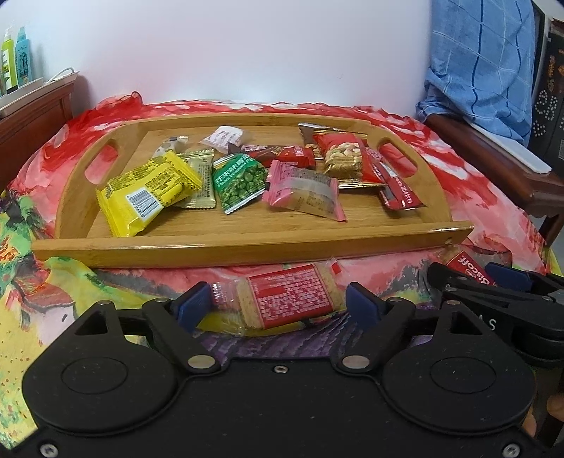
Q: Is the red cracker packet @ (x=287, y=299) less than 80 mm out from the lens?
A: No.
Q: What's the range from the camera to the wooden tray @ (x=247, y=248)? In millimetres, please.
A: 162 mm.
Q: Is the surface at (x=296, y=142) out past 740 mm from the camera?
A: No.
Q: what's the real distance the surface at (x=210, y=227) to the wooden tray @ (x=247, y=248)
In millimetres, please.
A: 46 mm.
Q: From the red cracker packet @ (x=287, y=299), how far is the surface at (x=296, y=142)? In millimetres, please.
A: 221 mm.
